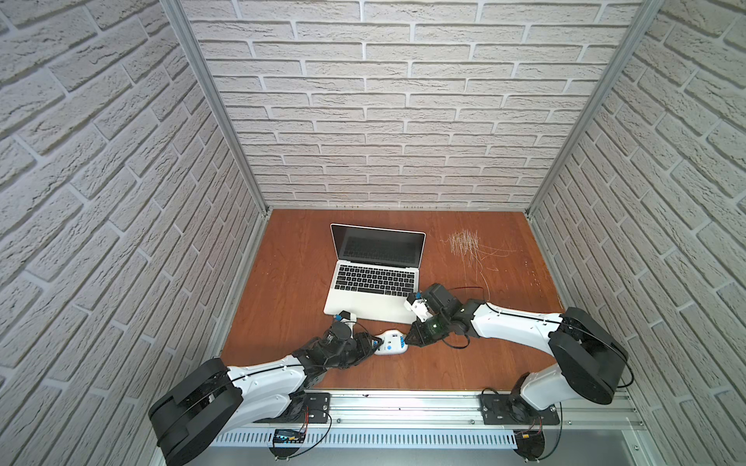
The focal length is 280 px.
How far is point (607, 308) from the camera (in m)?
0.846
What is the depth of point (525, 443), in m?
0.727
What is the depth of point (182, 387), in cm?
45.1
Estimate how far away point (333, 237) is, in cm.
93.9
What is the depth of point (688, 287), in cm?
62.0
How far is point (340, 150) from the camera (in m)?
1.047
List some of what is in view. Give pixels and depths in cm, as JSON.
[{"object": "right round black connector", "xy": [530, 444], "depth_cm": 71.2}, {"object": "left electronics board with wires", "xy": [280, 436], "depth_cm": 73.7}]
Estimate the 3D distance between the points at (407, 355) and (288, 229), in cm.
68.4
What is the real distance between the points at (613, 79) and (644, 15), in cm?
15.0
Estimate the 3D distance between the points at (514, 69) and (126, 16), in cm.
95.9
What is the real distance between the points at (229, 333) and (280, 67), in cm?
83.3
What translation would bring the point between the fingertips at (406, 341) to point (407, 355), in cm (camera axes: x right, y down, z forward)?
0.3, 4.4, 0.7
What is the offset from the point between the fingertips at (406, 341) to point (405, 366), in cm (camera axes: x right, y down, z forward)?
-0.5, 6.9, -0.9
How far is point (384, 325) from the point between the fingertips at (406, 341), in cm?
9.9
